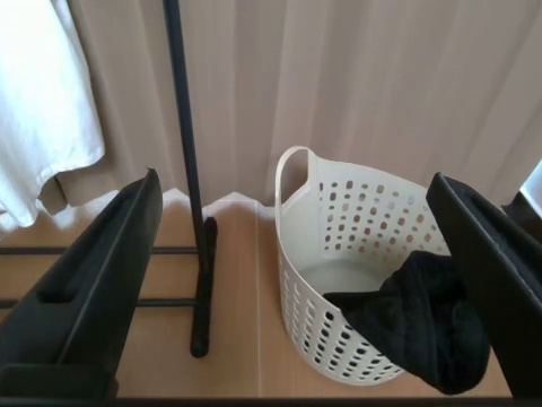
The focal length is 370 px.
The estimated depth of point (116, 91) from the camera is 86 centimeters.
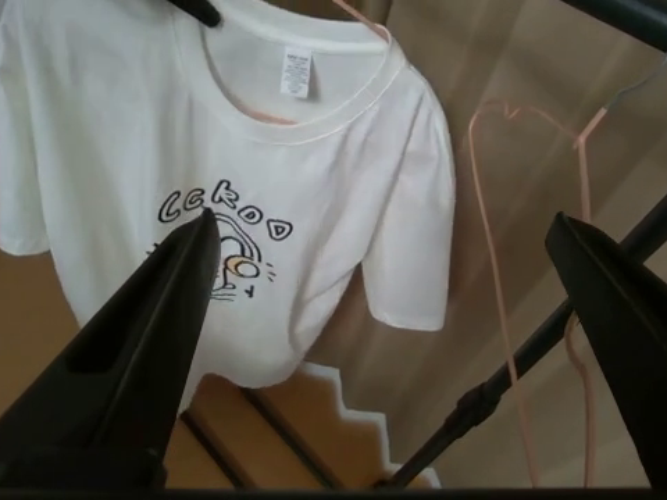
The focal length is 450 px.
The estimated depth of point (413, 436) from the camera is 110 centimeters.
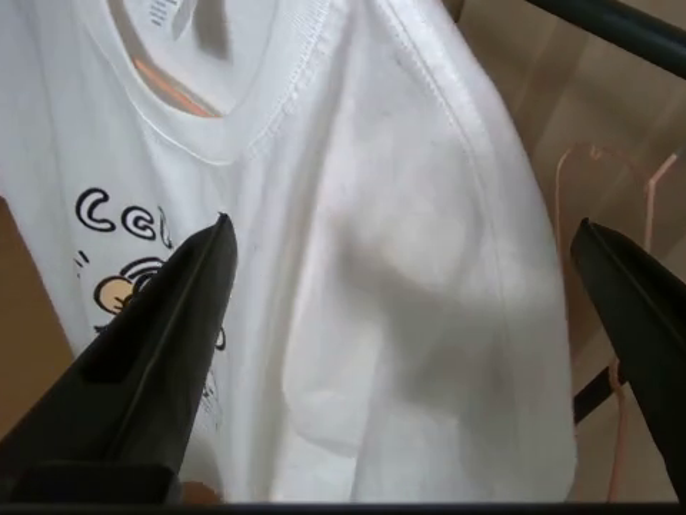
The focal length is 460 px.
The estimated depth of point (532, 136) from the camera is 63 centimeters.
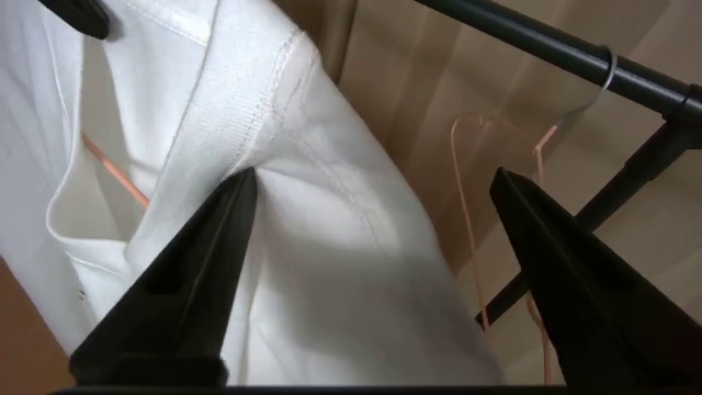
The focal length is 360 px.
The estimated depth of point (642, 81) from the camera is 22 centimeters.
